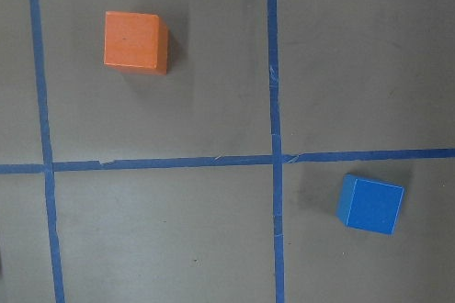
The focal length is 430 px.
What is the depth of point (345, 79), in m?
0.450
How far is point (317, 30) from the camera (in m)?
0.443
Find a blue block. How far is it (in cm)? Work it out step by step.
Location: (369, 203)
Opposite edges: (340, 198), (398, 211)
Apparent size = √((398 - 340)² + (211 - 198)²) = 59 px
Actual size ≈ 6.0 cm
Distance from the camera = focal length × actual size / apparent size = 430 × 6.0 / 59 = 43.7 cm
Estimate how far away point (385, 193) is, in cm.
41.7
